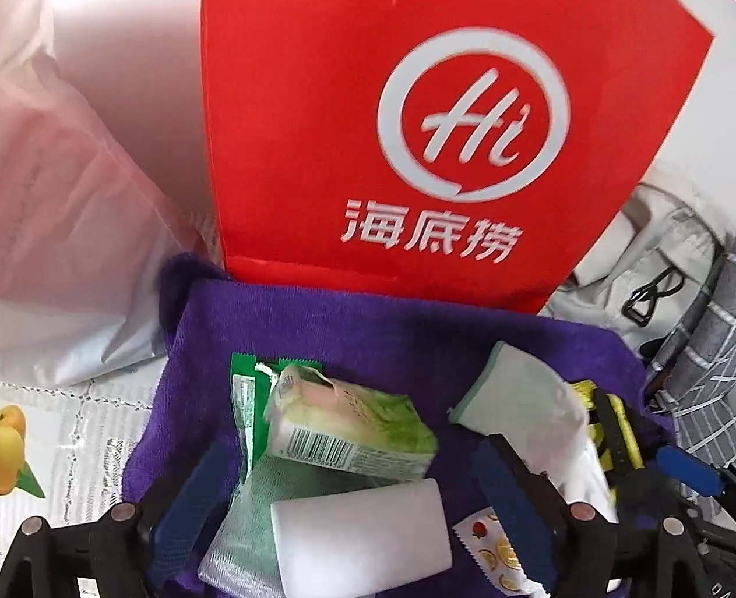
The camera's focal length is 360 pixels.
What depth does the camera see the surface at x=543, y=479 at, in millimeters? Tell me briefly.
The surface at x=543, y=479 appears at a camera distance of 79 mm.

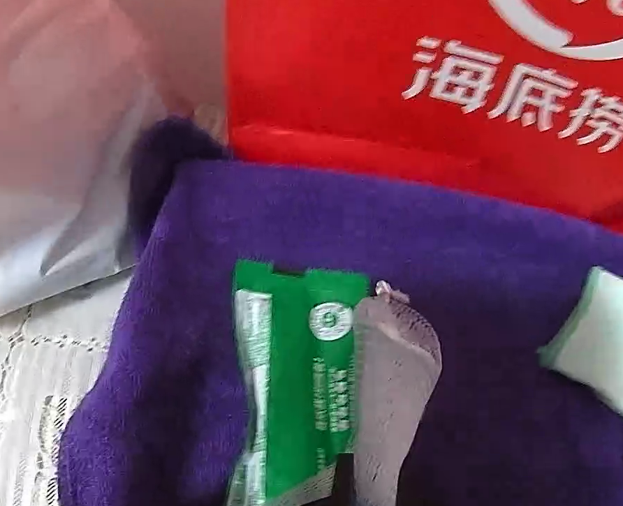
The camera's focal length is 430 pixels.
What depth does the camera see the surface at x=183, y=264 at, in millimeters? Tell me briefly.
The surface at x=183, y=264 appears at a camera distance of 152 mm.

